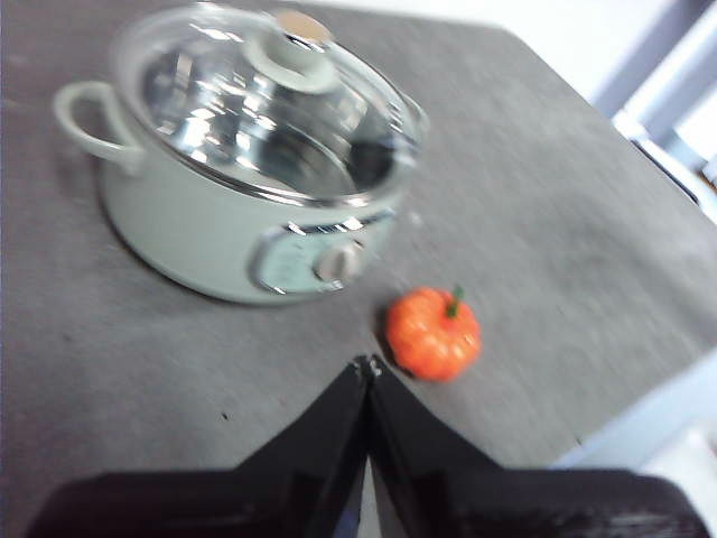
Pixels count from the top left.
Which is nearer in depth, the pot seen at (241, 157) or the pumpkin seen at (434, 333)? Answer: pumpkin
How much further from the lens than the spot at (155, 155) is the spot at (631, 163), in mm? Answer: 582
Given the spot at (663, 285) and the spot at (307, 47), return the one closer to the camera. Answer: spot at (307, 47)
